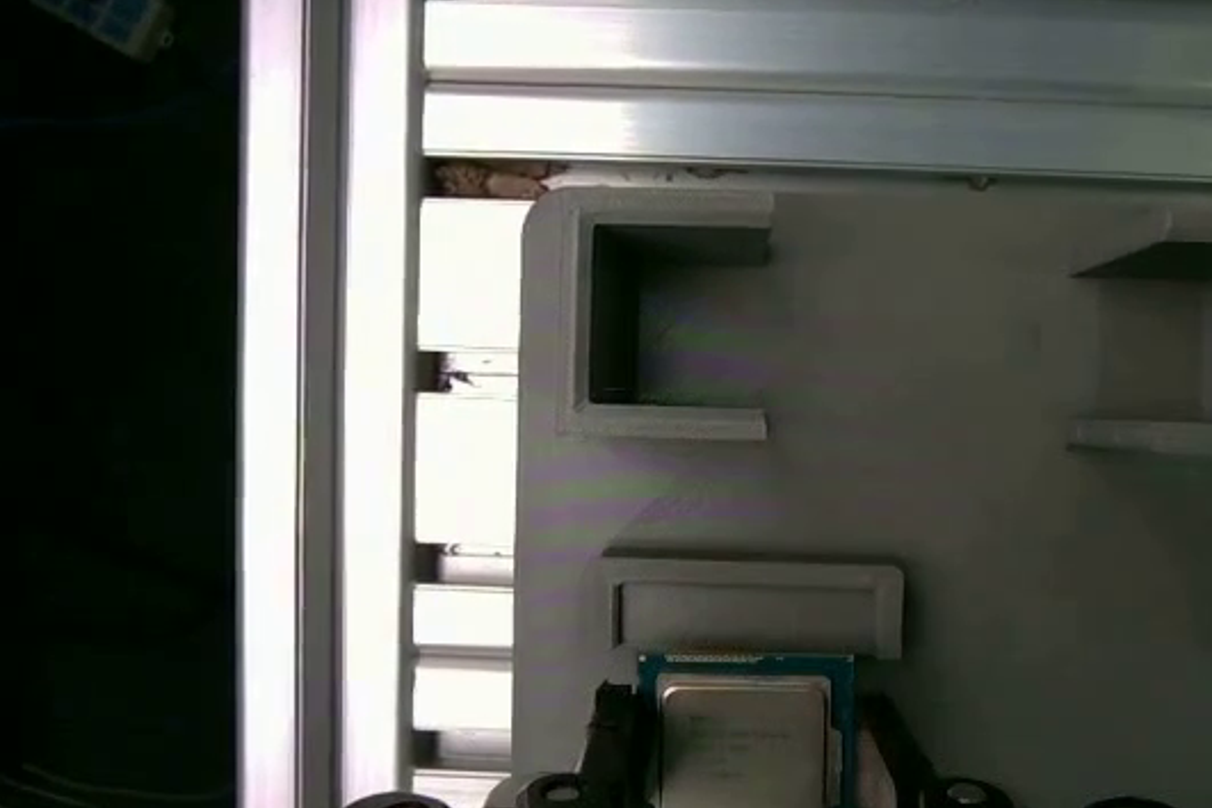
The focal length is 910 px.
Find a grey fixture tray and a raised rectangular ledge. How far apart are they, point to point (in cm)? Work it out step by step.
Grey fixture tray: pixel (1010, 496), depth ≈ 17.9 cm
Raised rectangular ledge: pixel (756, 608), depth ≈ 17.1 cm
Difference across the image ≈ 5.5 cm
Depth difference = 17.9 - 17.1 = 0.8 cm
Total distance = √(difference across the image² + depth difference²) = √(5.5² + 0.8²) = 5.6 cm
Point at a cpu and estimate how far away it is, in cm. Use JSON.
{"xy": [747, 774], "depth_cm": 15.5}
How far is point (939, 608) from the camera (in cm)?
18.0
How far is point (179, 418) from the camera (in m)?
1.026
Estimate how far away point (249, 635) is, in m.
0.188
